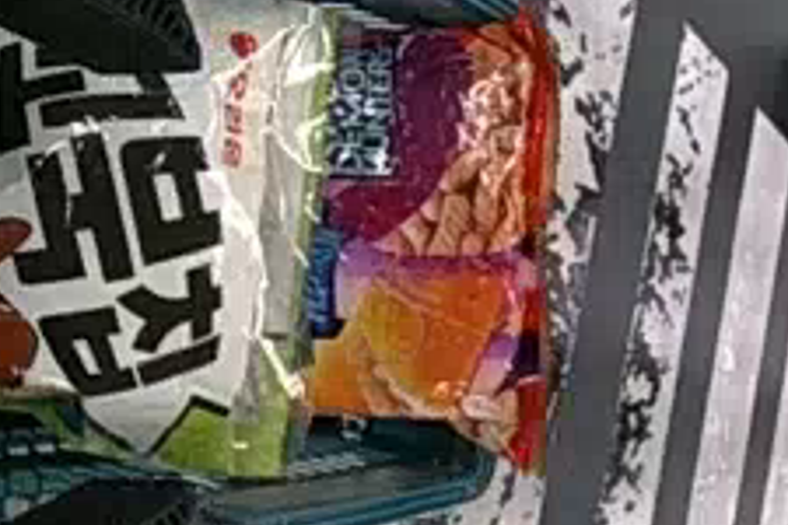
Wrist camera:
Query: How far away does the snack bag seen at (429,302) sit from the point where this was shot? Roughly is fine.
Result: 0.28 meters
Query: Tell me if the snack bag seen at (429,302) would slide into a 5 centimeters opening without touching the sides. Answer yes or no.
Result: no
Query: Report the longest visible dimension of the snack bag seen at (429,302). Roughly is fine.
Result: 0.14 meters
